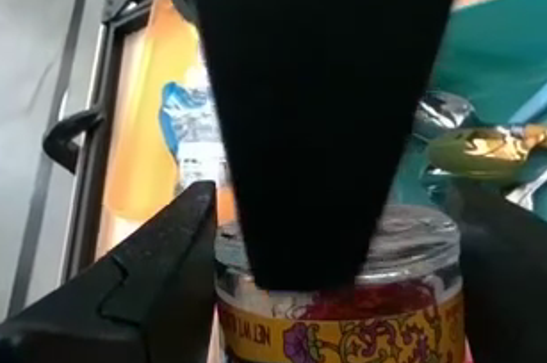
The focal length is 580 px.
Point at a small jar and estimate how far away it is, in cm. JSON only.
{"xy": [350, 353], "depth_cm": 7.6}
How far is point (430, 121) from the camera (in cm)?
41.0
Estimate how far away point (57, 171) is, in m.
2.08
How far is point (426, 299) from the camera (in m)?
0.08
